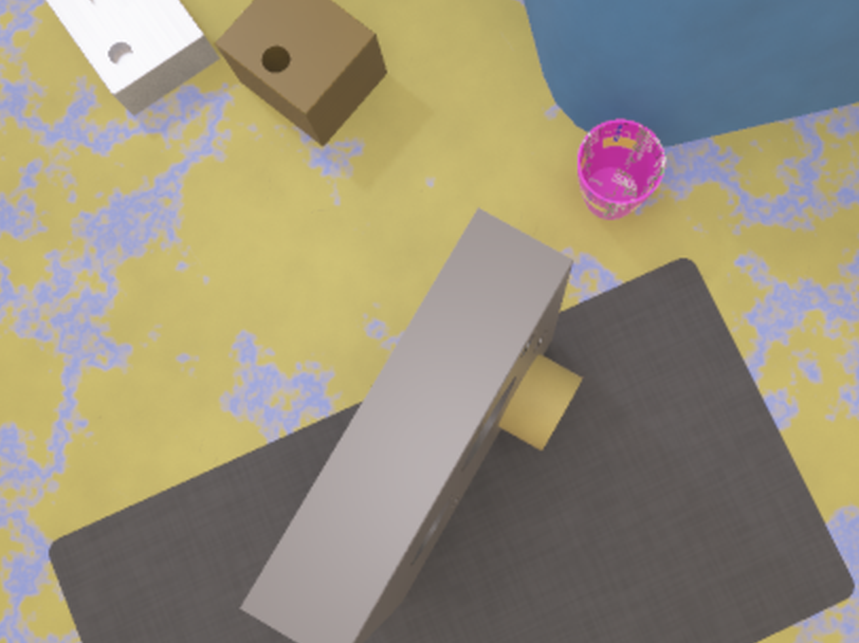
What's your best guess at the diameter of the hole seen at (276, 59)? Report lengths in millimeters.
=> 15
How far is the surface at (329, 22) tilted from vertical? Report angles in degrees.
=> 90
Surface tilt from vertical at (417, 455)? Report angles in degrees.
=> 90
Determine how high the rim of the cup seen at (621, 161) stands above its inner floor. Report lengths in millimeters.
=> 44
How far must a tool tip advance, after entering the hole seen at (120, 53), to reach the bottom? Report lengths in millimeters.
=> 6
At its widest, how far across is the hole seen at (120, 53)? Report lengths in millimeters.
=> 14
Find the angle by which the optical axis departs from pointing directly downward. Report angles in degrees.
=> 13
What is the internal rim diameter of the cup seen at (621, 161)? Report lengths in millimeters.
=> 43
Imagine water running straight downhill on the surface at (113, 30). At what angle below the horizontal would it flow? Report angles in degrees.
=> 1
